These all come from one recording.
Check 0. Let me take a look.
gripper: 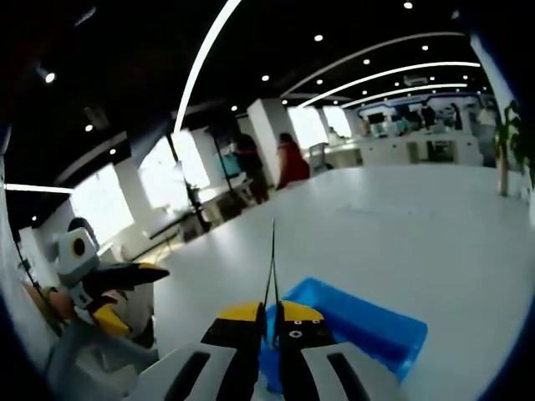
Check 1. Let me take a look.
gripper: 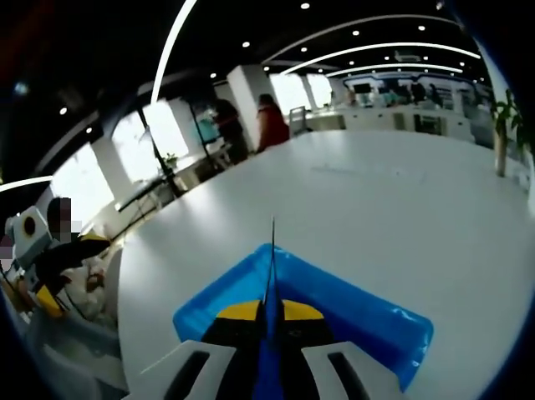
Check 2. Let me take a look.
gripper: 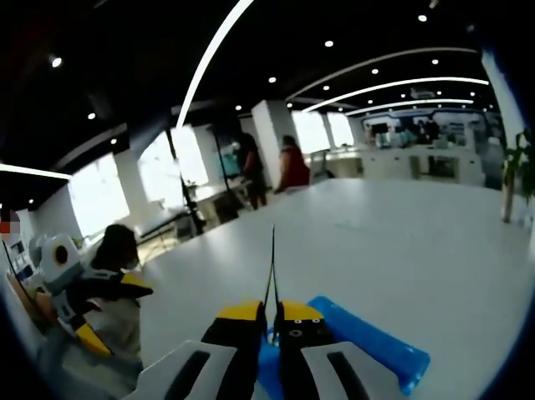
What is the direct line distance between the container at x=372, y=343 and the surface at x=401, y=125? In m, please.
Estimated: 5.819 m.
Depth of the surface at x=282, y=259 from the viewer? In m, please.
I'd say 0.415 m.
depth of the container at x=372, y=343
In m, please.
Around 0.118 m.
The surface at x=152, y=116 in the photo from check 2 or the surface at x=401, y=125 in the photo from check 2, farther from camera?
The surface at x=401, y=125 in the photo from check 2, it's more distant.
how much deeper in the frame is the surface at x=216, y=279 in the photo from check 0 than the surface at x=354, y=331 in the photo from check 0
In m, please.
It's 0.230 m farther away.
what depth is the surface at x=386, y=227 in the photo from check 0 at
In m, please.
0.344 m from the camera.
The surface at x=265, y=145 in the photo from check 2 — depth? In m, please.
Close to 4.022 m.
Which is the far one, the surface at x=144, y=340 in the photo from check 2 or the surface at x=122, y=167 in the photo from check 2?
The surface at x=122, y=167 in the photo from check 2 is the farther one.
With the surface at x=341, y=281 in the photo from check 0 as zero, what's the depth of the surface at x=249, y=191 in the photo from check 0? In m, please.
By about 2.180 m.
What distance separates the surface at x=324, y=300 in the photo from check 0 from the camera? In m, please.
That's 0.204 m.
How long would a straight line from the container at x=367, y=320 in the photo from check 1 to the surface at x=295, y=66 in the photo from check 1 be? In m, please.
Around 5.671 m, point to point.
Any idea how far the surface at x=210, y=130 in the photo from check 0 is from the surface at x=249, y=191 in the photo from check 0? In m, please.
approx 0.995 m
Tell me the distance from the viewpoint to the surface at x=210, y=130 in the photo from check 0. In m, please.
1.773 m.
